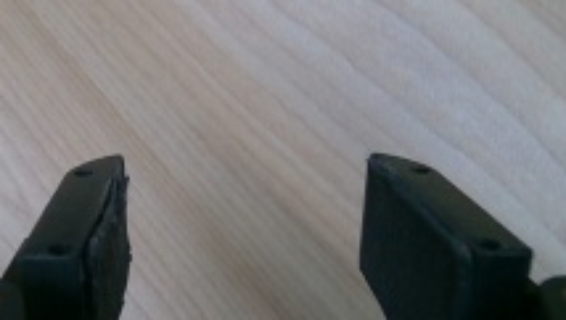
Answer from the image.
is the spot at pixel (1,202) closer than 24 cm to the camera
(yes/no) yes
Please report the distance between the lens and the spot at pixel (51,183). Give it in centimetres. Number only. 15.4
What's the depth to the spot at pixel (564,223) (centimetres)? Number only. 15.9
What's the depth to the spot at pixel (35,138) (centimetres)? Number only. 15.6
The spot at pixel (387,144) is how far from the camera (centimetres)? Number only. 16.0
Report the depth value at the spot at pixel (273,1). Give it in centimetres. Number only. 16.5
